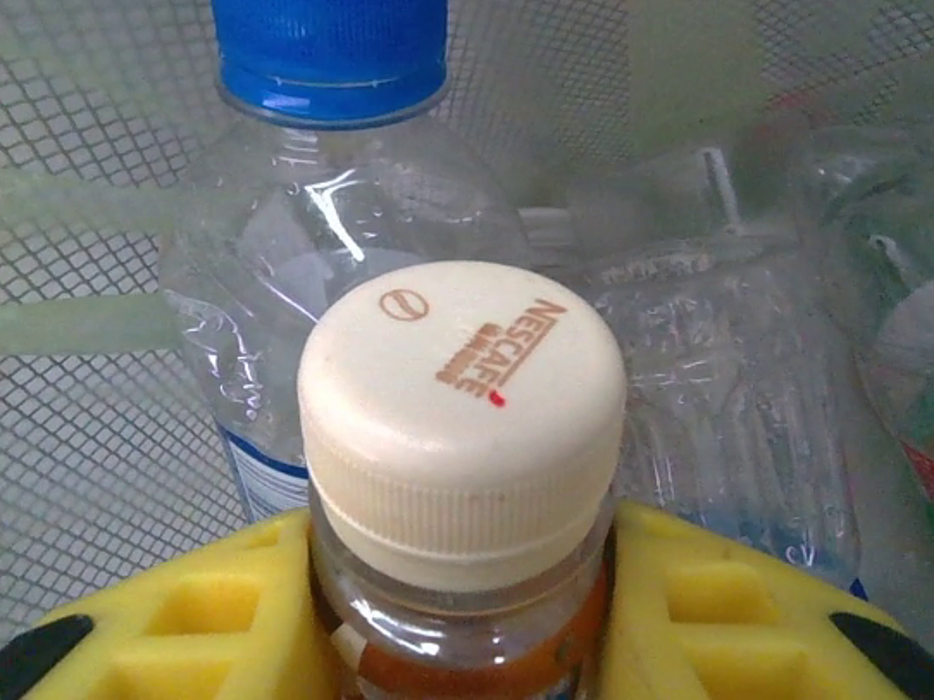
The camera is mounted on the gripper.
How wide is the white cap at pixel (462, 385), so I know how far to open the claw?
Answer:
Approx. 3 cm.
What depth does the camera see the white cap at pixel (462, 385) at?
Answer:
Approx. 7 cm.
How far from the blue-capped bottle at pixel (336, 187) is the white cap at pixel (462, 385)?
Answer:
Approx. 4 cm.
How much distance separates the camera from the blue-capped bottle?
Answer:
Approx. 10 cm.
